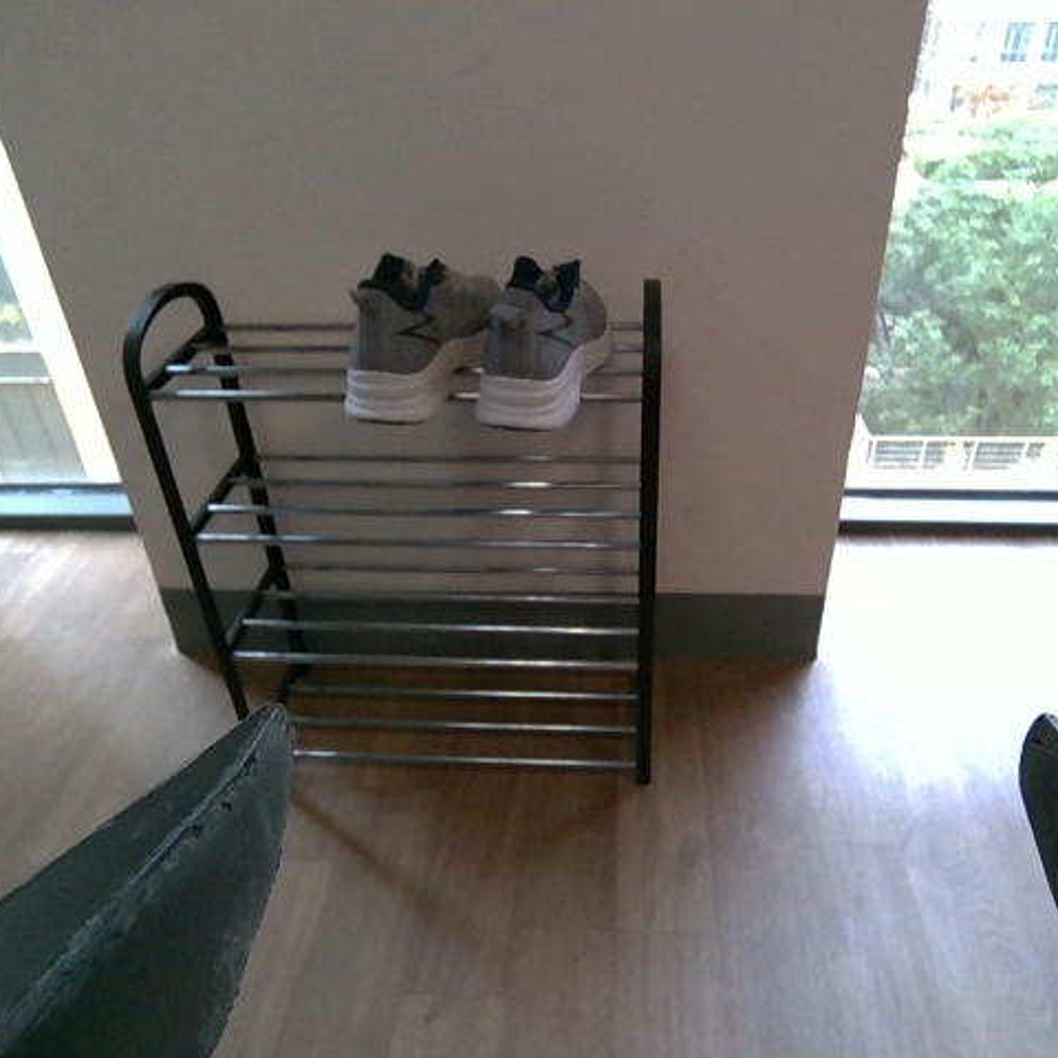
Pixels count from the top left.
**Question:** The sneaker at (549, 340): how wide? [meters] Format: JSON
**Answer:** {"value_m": 0.113}

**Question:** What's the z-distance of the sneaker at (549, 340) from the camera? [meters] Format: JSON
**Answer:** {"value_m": 0.767}

